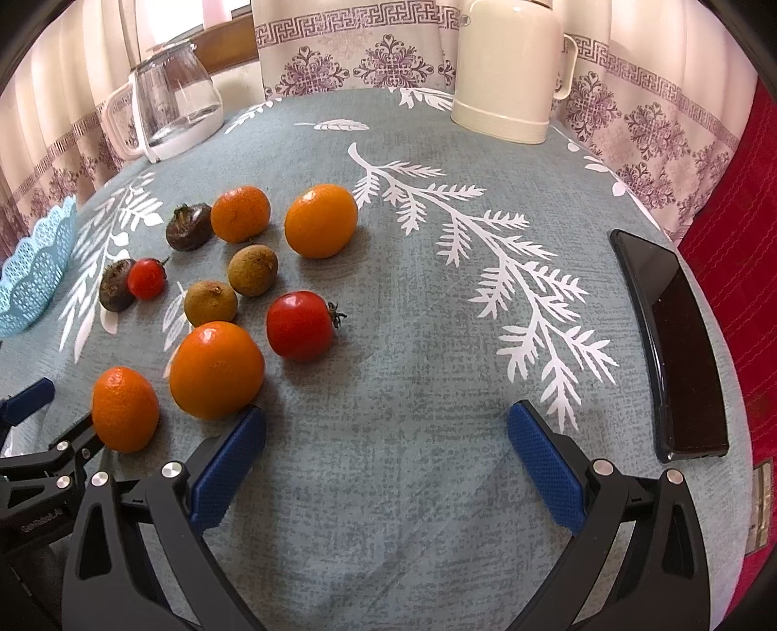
Which fits the blank to make this true, farther from or closer to: 'the dark brown fruit at (187, 231) is ___ the camera than the tomato at (300, 323)'?
farther from
Would it be correct to say the dark brown fruit at (187, 231) sits farther from the lens than the tomato at (300, 323)?
yes
